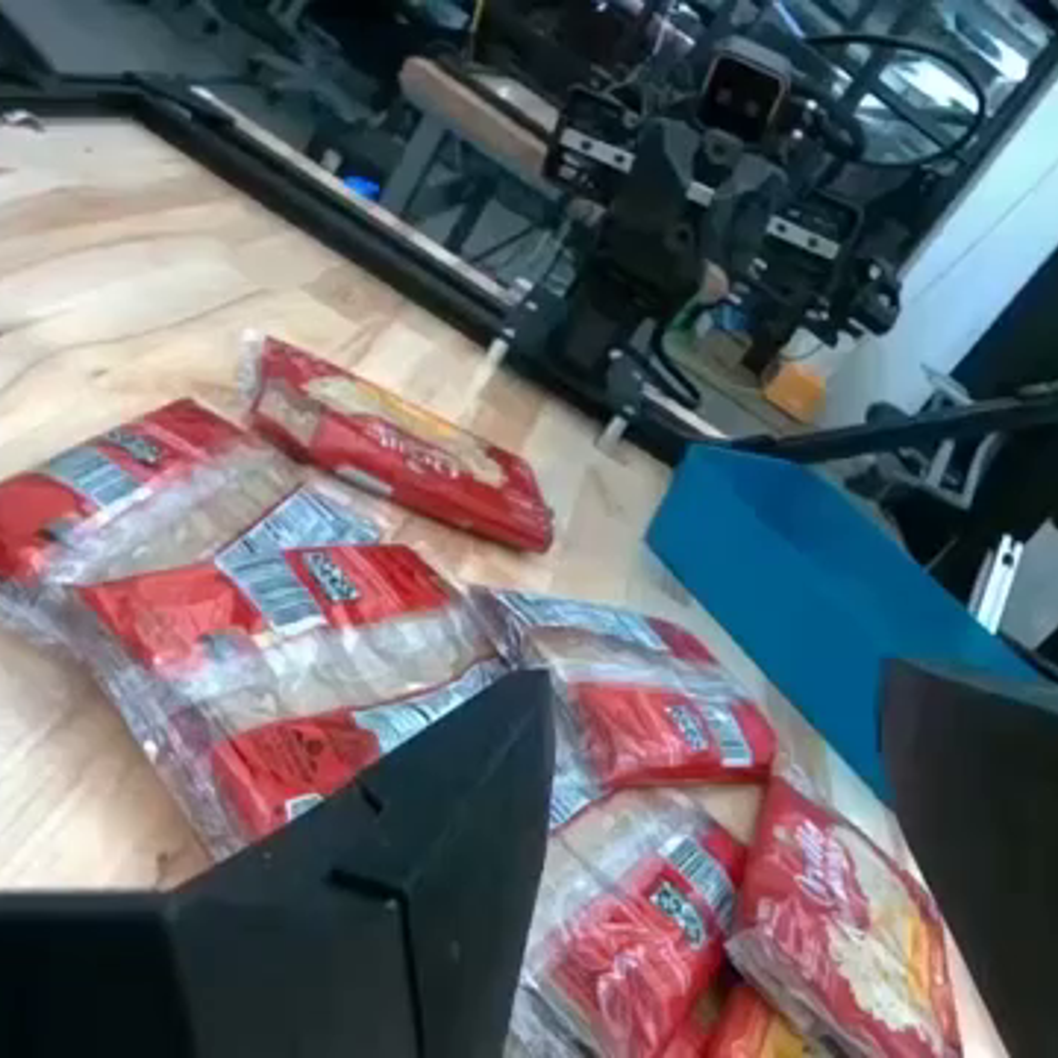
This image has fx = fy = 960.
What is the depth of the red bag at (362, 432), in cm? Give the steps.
Real span ≈ 15.5 cm
Edge pixels: (248, 381), (551, 517)
Apparent span = sqrt((551 - 248)^2 + (517 - 381)^2) = 332 px
Distance = focal length * real span / apparent span = 960 * 15.5 / 332 = 44.8 cm
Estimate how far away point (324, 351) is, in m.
0.493
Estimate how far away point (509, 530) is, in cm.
45.0
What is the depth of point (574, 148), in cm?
59.1
